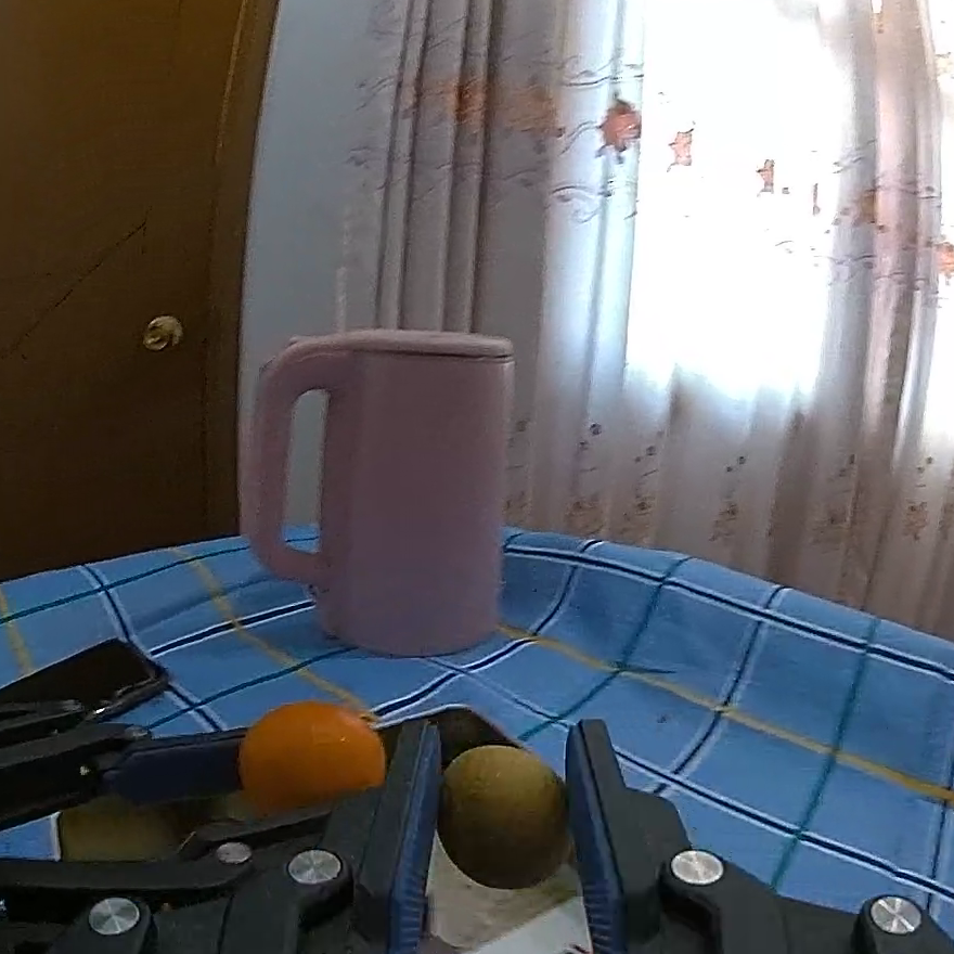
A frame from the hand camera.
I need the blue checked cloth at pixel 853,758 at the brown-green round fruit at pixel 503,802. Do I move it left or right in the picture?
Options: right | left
left
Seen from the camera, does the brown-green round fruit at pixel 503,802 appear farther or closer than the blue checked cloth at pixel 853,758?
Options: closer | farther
closer
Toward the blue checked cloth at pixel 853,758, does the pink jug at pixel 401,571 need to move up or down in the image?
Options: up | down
down
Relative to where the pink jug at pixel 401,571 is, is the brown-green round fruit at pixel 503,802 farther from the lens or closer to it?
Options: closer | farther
closer
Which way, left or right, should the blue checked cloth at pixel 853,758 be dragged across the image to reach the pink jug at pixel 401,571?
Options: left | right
left
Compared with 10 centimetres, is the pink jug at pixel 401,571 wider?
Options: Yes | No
Yes
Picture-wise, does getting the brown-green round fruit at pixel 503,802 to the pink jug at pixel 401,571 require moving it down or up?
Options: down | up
up
